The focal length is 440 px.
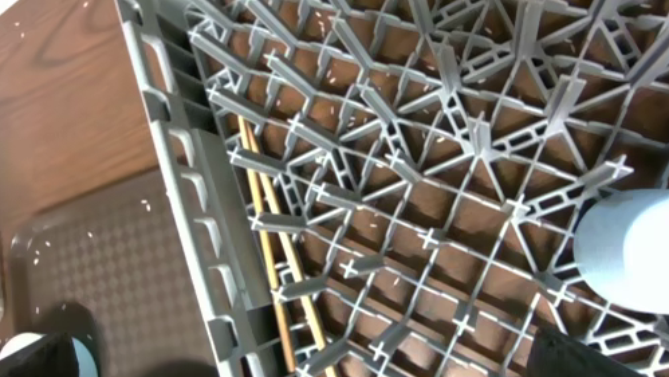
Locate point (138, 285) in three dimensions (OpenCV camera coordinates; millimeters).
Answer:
(-206, 101, 440)

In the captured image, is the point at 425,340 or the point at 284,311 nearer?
the point at 425,340

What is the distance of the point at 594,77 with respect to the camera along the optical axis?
31.5 cm

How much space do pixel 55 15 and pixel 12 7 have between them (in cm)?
9.0

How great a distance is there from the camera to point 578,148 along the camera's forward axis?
0.315m

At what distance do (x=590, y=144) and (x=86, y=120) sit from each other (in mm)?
507

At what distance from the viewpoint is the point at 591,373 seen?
73mm

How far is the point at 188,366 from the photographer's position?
0.409 meters

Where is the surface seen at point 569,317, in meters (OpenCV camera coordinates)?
(0.160, 0.088, 0.303)

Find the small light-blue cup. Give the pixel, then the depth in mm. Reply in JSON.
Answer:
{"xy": [668, 248], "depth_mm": 209}

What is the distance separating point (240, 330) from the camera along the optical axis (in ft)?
1.039

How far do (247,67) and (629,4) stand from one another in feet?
0.970

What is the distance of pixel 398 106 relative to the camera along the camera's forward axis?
0.360m

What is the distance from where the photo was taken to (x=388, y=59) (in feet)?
1.211

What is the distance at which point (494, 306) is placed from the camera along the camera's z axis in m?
0.323

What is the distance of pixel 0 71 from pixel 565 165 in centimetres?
67.4

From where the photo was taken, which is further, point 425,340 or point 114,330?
point 114,330

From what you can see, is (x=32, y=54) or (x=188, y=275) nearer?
(x=188, y=275)
